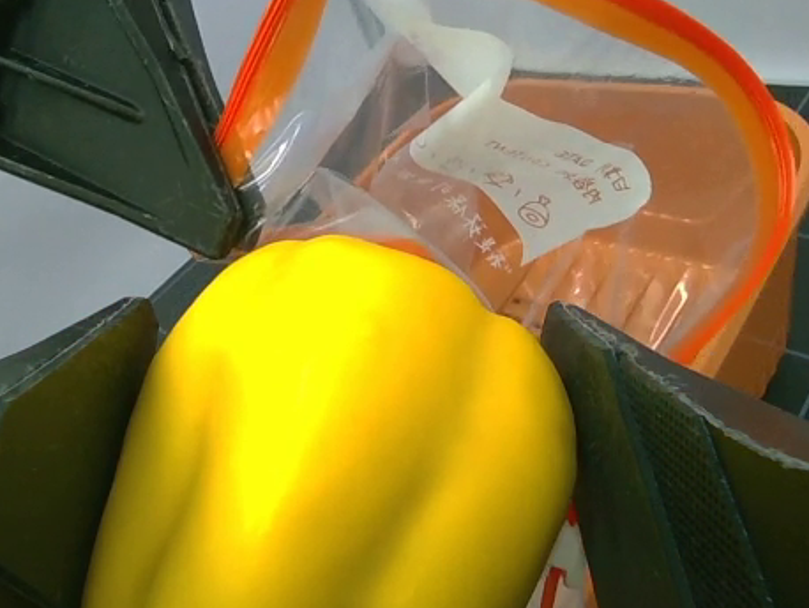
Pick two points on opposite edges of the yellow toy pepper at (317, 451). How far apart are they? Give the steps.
Physical size: about 7.1 cm
Edges: (124, 451), (573, 451)
Size in pixels = 573 - 124 = 449 px
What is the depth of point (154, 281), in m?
0.88
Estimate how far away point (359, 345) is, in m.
0.10
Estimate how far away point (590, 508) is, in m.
0.11
